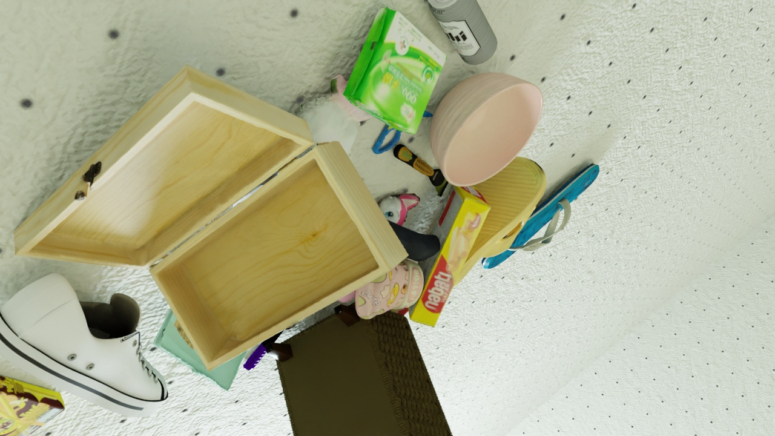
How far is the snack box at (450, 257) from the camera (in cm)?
81.2
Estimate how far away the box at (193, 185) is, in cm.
50.0
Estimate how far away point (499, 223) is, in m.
0.830
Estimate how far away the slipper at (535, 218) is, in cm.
103.6
